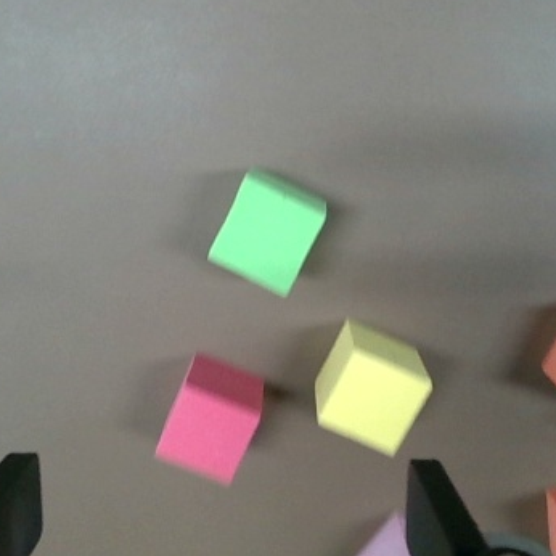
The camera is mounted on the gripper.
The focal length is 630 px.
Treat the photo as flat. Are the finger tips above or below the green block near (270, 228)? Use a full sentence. In the photo, the finger tips are below the green block near (270, 228).
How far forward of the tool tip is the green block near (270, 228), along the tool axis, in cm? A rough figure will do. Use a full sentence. Projected onto the approach axis, the distance from the fingertips to the green block near (270, 228) comes to 25 cm.
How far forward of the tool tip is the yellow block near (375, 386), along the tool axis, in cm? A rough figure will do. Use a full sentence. Projected onto the approach axis, the distance from the fingertips to the yellow block near (375, 386) comes to 26 cm.
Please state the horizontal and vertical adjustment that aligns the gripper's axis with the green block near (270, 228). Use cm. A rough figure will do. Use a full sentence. In the plane perpendicular to the gripper's axis, the tool must move to align with the green block near (270, 228) by 1 cm right and 6 cm up.
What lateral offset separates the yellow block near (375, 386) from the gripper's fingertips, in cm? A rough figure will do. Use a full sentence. The lateral move that lines the hand up with the yellow block near (375, 386) is 9 cm right.
